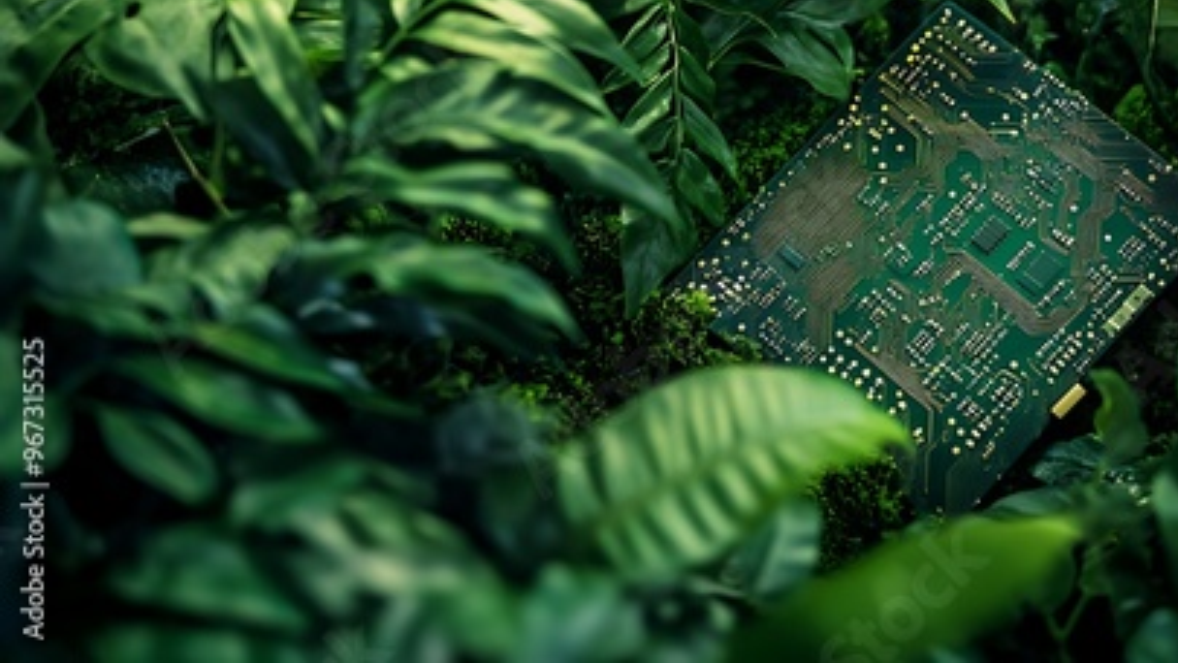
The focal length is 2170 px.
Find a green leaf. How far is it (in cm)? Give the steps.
Pixel: (711, 460)
Opposite edges: (568, 519), (868, 402)
Size in pixels = √((868 - 568)² + (519 - 402)²) = 322 px
Actual size ≈ 12.0 cm
Distance = focal length · actual size / size in pixels = 2170 · 12.0 / 322 = 80.9 cm
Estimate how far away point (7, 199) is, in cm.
81.6
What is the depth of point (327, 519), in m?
0.77
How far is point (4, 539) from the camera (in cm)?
85.2
